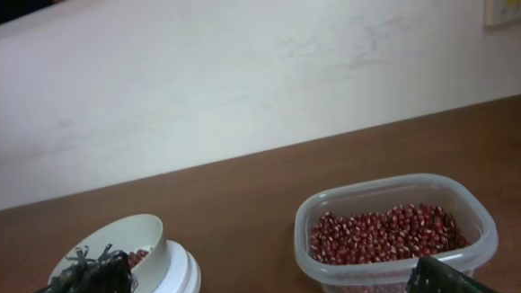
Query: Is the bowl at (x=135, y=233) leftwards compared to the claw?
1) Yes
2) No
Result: 1
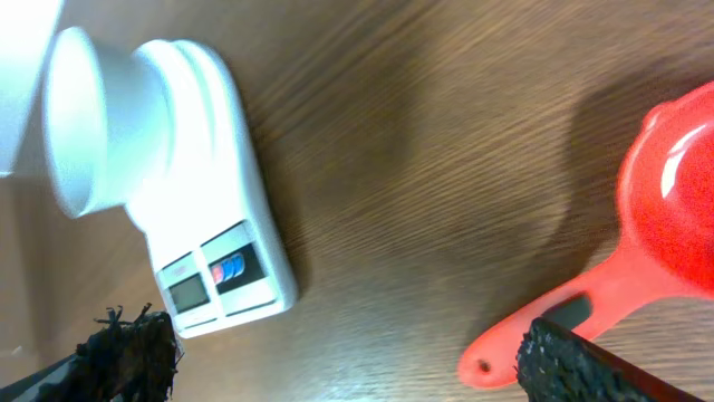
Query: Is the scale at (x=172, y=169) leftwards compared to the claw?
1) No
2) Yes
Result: 2
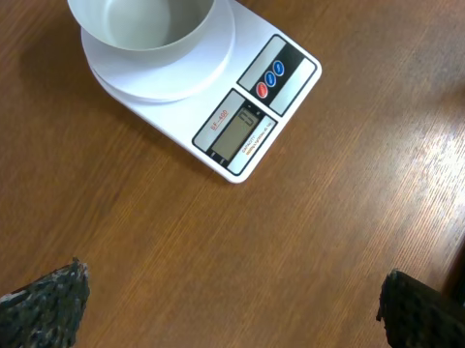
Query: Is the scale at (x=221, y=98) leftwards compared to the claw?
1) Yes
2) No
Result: 1
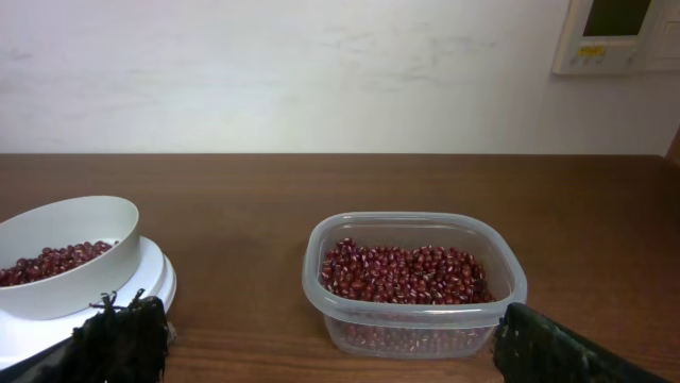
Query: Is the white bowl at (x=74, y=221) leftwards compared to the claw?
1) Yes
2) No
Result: 1
